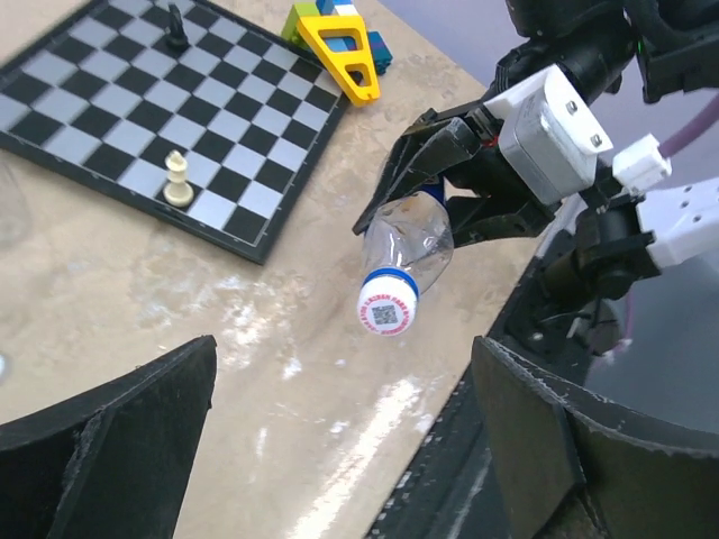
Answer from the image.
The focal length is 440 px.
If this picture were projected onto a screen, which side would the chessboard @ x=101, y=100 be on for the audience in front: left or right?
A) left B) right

A

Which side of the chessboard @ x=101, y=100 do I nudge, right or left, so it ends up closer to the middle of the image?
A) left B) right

A

